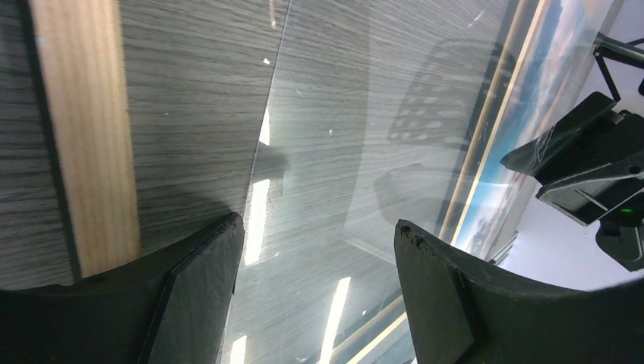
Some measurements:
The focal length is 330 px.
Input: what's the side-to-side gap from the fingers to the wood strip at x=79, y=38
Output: left by 0.061 meters
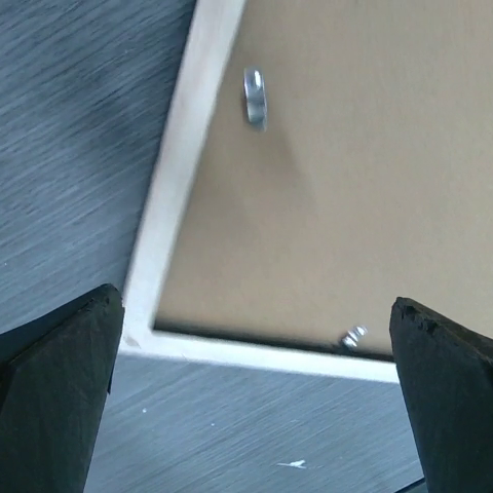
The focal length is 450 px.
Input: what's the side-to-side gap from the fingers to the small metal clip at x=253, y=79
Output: left by 0.002 meters
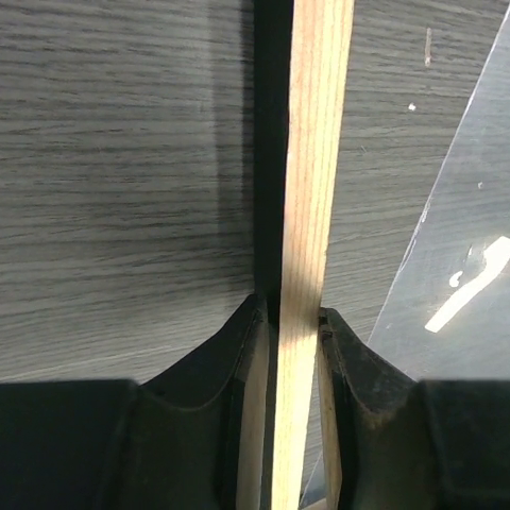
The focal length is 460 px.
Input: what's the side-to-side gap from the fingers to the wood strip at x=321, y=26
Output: right by 0.007 meters
